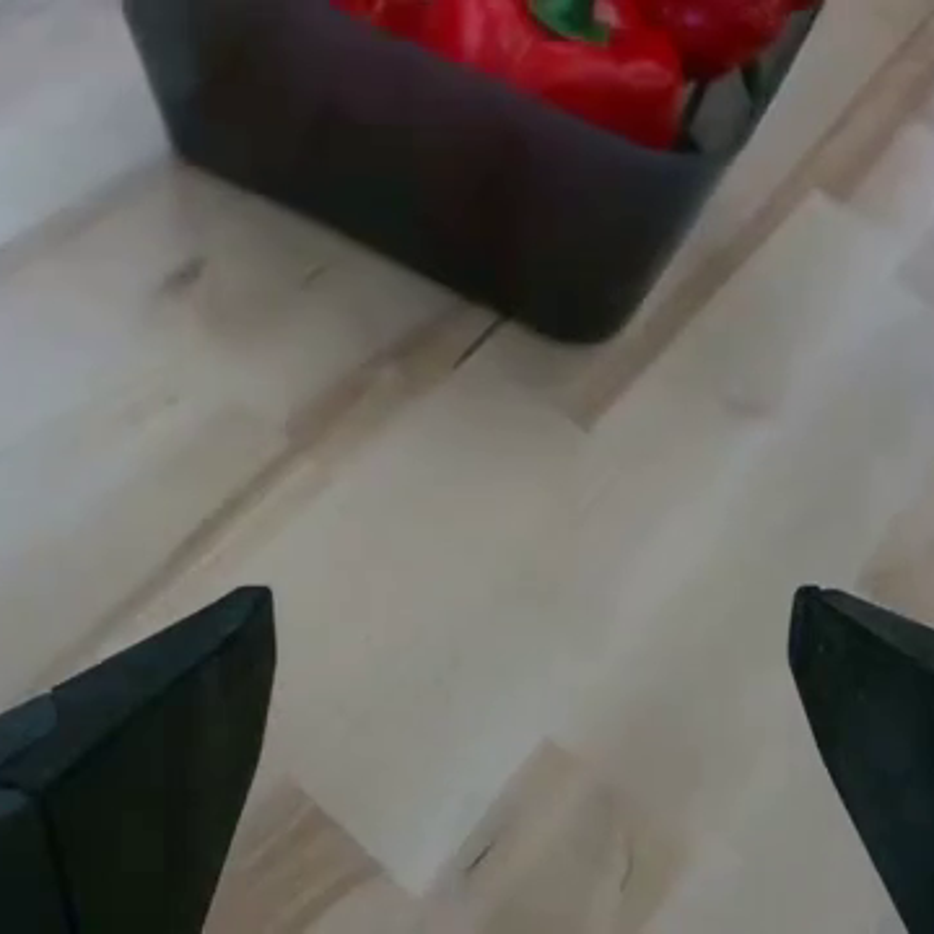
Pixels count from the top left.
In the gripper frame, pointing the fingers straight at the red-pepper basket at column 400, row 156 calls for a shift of 0.028 m left and 0.059 m up.
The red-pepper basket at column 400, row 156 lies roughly 0.168 m from the fingertips.
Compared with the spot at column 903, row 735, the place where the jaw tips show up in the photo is higher.
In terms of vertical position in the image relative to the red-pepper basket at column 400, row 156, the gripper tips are further down.
